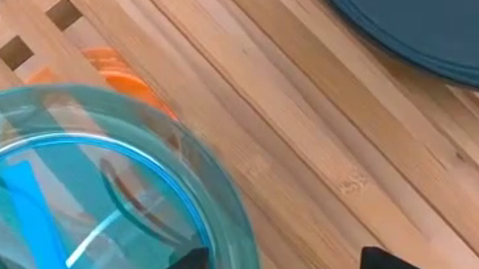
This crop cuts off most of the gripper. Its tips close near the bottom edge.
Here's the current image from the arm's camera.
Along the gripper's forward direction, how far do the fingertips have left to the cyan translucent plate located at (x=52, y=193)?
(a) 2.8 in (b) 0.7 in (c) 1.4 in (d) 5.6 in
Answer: a
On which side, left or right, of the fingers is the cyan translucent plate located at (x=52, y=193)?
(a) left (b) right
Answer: a
